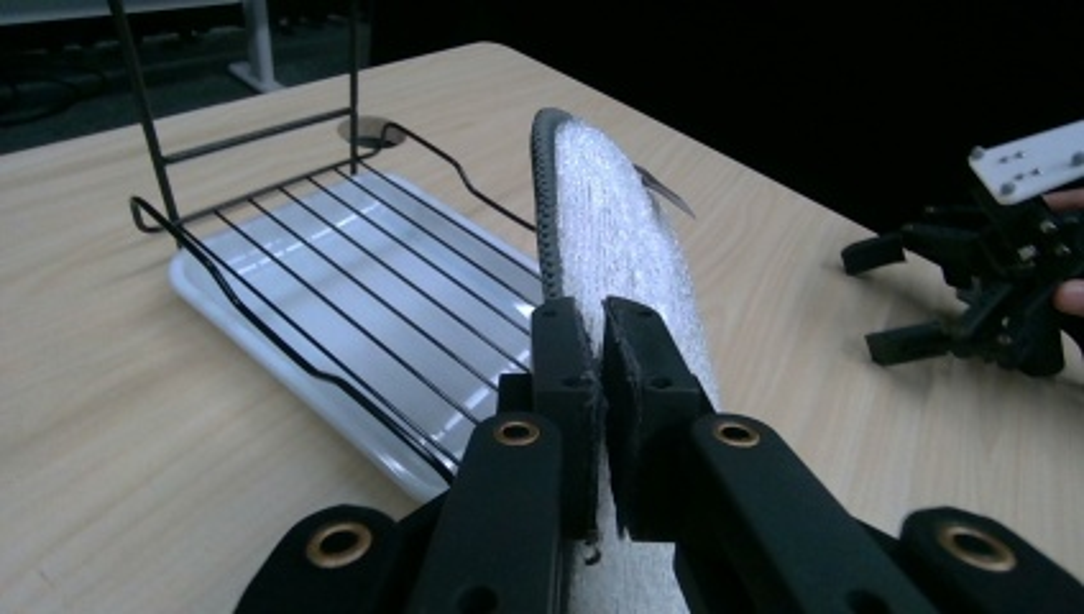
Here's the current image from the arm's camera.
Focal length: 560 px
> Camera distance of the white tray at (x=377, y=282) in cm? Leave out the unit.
29.5
